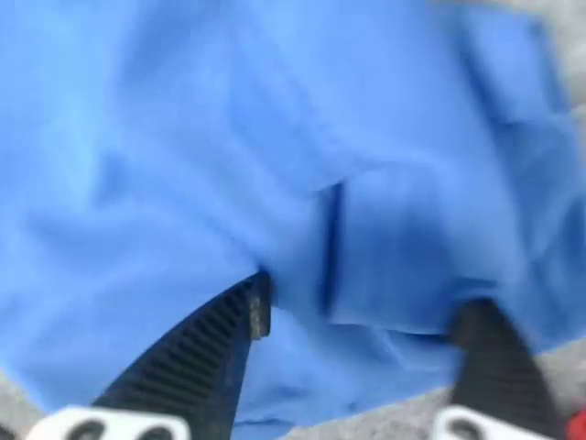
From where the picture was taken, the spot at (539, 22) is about 0.091 metres away.
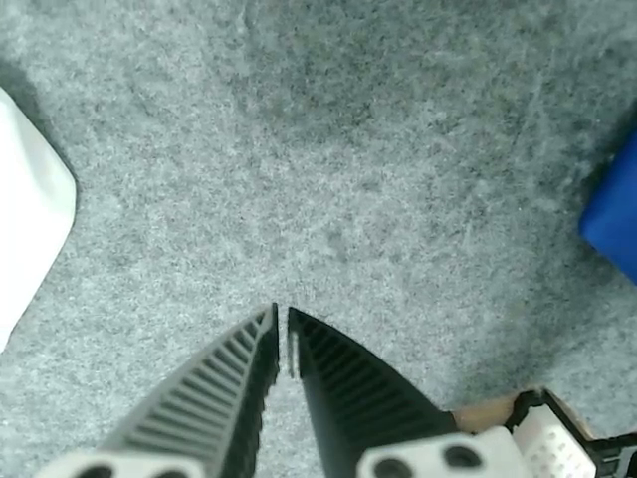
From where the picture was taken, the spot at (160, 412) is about 0.089 metres away.
